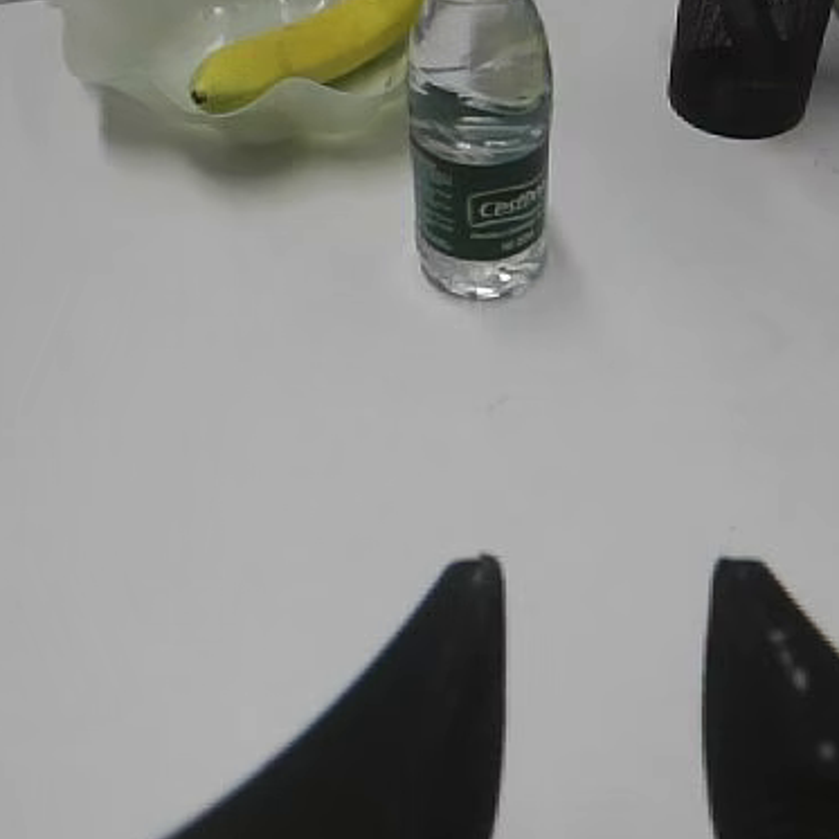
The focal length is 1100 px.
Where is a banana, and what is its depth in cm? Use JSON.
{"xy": [322, 46], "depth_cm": 56.5}
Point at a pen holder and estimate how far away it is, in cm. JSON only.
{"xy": [752, 16], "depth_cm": 53.9}
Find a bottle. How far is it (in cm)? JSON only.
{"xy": [477, 39], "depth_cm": 40.9}
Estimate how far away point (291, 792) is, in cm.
7.5
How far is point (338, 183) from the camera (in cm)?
54.7
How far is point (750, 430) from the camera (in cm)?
45.7
